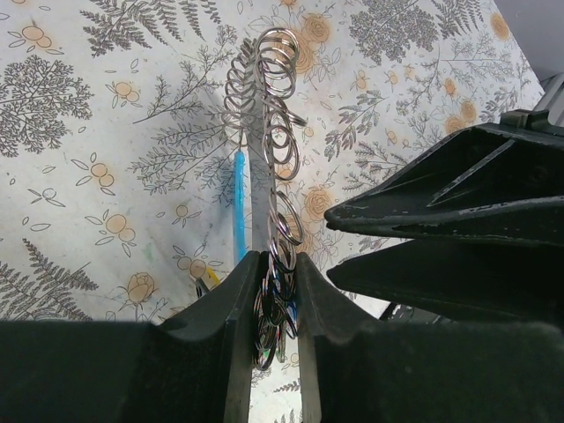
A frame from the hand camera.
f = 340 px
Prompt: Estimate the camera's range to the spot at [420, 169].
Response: 5.9 inches.

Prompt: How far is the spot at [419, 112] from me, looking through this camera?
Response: 14.6 inches.

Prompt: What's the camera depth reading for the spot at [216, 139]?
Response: 10.2 inches.

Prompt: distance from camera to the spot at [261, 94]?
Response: 6.0 inches.

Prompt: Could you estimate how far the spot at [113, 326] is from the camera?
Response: 1.3 inches.

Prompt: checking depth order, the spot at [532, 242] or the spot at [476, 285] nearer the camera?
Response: The spot at [532, 242].

